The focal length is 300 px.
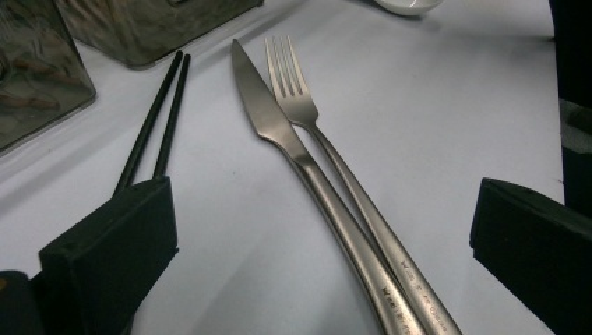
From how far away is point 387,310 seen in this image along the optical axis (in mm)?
120

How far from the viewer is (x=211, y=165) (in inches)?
6.29

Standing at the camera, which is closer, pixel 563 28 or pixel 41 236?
pixel 41 236

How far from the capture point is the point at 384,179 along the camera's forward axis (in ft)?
0.55

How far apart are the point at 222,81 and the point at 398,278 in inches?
6.28

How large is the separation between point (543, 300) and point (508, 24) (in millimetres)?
364

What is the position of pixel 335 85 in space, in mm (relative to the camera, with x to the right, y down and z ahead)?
(28, -59, 217)

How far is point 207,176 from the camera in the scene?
0.15 metres

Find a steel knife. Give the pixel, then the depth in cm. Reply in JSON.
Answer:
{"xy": [279, 133], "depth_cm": 17.3}

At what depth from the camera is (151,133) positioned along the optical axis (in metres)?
0.17

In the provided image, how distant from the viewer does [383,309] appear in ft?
0.39

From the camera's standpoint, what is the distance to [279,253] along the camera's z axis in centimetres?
13.4

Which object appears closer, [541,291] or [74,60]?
[541,291]

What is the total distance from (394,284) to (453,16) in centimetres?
31.4

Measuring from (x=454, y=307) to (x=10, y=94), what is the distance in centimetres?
22.0

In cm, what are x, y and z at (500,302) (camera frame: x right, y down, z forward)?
(8.9, 5.9, 13.1)

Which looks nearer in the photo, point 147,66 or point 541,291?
point 541,291

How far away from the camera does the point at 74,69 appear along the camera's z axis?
0.523ft
